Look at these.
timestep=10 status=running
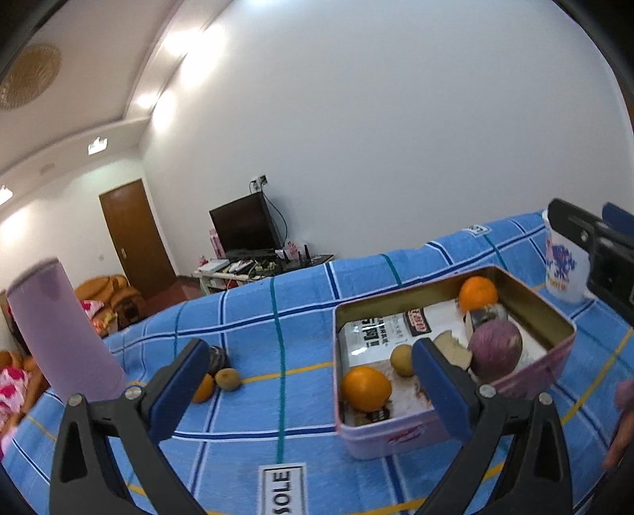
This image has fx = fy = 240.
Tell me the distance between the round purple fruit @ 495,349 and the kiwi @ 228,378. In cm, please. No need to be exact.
Roughly 25 cm.

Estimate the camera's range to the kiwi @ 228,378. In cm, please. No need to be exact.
Roughly 23 cm.

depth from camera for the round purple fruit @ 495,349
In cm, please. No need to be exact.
Roughly 13 cm.

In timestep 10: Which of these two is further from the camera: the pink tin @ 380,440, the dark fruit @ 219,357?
The dark fruit.

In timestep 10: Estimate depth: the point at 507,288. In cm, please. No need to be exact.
Roughly 20 cm.

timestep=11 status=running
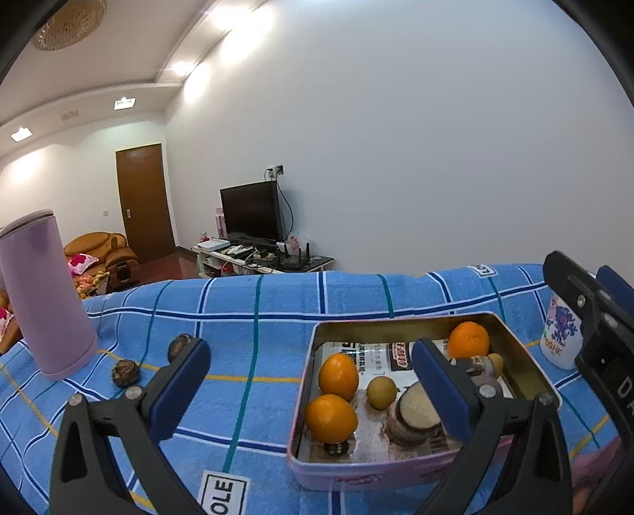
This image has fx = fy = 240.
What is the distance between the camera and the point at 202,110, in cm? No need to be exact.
Roughly 225 cm.

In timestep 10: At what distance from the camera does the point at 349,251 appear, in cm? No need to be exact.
Roughly 154 cm.

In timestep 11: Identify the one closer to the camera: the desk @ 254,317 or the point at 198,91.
The desk @ 254,317.

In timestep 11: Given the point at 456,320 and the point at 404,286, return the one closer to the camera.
The point at 456,320.

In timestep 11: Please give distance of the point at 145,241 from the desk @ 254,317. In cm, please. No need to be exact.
Roughly 437 cm.

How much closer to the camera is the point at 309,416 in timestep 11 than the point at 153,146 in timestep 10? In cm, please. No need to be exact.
264 cm.

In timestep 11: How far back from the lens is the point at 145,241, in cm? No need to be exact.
Roughly 357 cm.

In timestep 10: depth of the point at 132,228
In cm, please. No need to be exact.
Roughly 340 cm.

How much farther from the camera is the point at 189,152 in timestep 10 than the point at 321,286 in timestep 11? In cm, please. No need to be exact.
194 cm.

